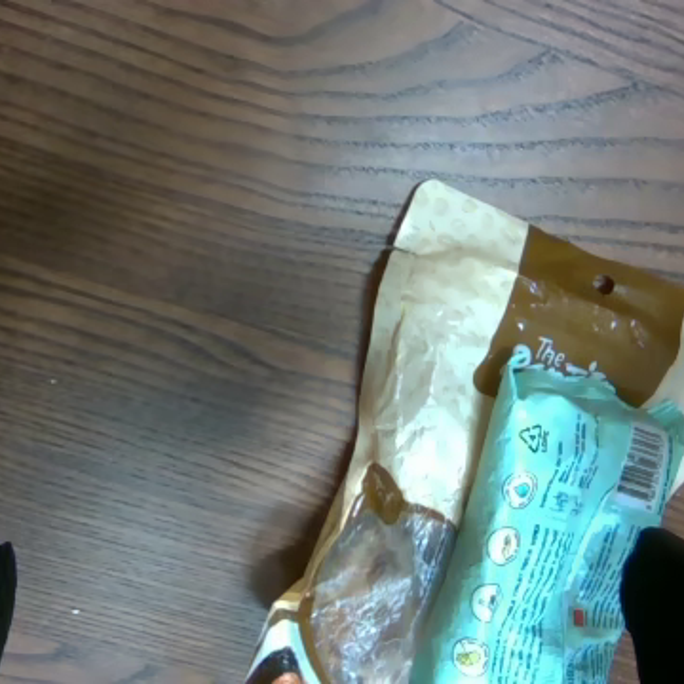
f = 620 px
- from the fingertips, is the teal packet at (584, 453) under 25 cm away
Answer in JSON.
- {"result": true}
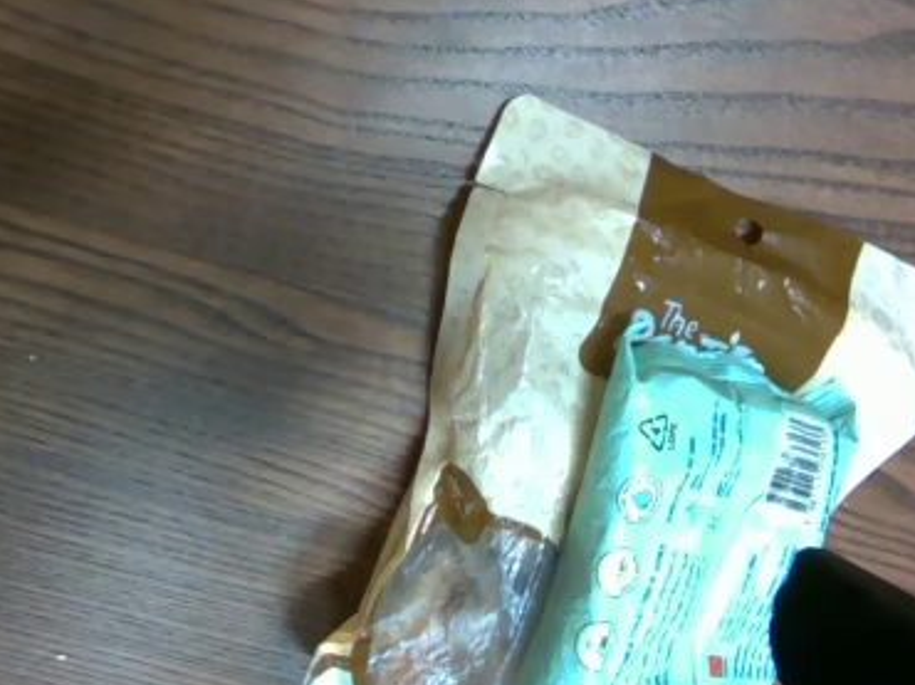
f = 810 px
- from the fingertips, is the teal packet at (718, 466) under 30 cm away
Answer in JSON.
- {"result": true}
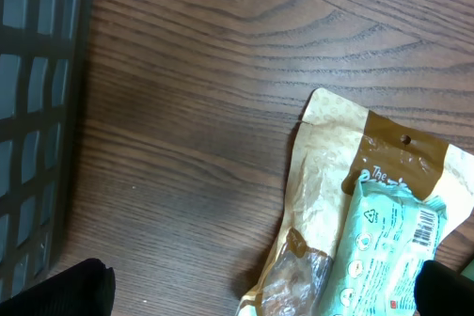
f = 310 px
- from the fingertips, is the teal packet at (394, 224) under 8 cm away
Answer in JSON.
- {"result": false}
